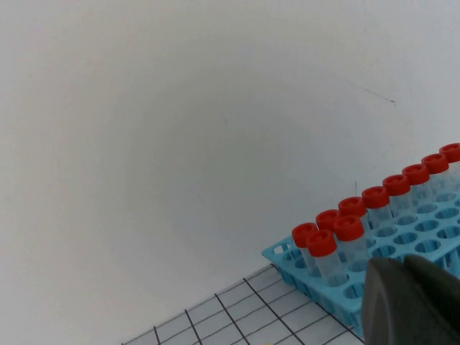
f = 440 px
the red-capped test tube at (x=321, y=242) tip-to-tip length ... 66 millimetres.
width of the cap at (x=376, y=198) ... 28 millimetres.
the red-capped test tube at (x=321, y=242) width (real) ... 26 millimetres.
